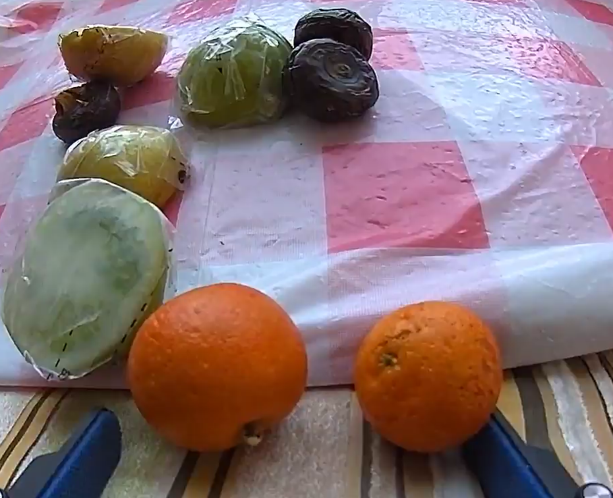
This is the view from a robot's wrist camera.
Determine whether the surface at (506, 242) is positioned at a distance of less than 10 inches from the camera. Yes or no? Yes.
5 inches: is the surface at (282, 318) farther than that from the camera? Yes or no? No.
What is the direct line distance between the surface at (506, 242) and the surface at (322, 114), in inches? Number only. 3.5
distance camera the surface at (441, 366)
Give it in inches. Number only. 3.3
please estimate depth for the surface at (114, 40)
Give it in inches. Number only. 7.2
The surface at (251, 468) vs the surface at (322, 114), which is nearer the lens? surface at (251, 468)
I'd like the distance from the camera to the surface at (42, 144). Give it in inches. Number only. 8.3
